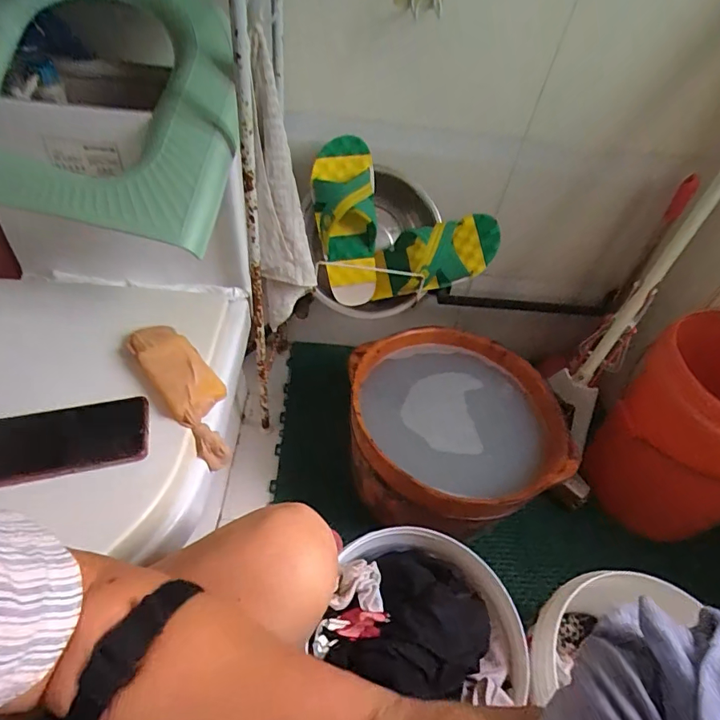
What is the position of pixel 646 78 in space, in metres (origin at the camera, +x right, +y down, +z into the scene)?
(0.441, -0.432, 0.702)

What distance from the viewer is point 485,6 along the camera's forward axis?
604 millimetres

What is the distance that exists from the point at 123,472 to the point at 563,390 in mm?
761

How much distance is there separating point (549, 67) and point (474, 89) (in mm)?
111

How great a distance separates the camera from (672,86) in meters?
0.706

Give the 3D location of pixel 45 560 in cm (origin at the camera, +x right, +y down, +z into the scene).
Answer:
(-17.3, 11.1, 25.1)

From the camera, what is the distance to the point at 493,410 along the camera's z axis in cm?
81.6

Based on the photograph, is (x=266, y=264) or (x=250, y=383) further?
(x=250, y=383)

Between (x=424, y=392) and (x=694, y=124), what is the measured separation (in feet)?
2.041

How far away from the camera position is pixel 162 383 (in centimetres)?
50.8

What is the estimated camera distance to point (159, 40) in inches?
21.13

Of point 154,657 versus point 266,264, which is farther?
point 266,264

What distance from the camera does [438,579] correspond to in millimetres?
596

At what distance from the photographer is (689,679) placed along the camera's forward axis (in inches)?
7.47

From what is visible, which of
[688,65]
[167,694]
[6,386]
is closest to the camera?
[167,694]

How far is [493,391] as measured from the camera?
83.9cm

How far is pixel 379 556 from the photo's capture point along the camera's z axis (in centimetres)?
61.7

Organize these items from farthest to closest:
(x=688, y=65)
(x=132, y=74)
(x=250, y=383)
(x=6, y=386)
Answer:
(x=250, y=383), (x=688, y=65), (x=132, y=74), (x=6, y=386)

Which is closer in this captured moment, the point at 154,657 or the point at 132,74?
the point at 154,657

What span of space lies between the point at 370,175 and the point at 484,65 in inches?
9.11

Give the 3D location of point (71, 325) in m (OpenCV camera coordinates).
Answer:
(-0.365, -0.043, 0.577)

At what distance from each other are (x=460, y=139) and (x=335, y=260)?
305 millimetres
